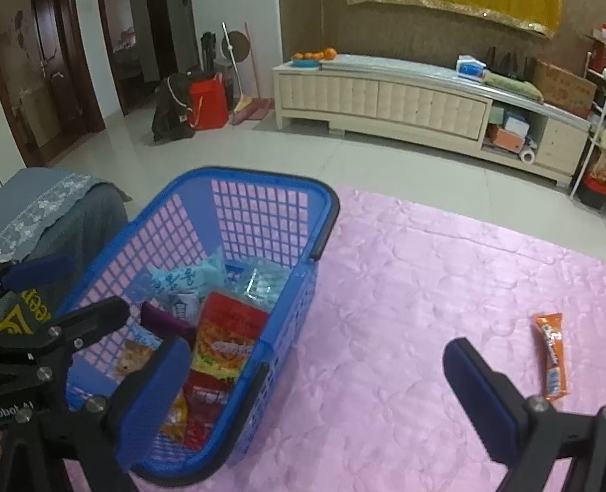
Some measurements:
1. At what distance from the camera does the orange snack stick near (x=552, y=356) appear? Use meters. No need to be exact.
0.22 m.
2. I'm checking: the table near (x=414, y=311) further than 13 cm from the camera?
Yes.
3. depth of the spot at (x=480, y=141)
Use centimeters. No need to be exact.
123 cm.
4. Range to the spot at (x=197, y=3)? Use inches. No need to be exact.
56 in.
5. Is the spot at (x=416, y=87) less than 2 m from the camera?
Yes.
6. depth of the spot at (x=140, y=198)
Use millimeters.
1245 mm.
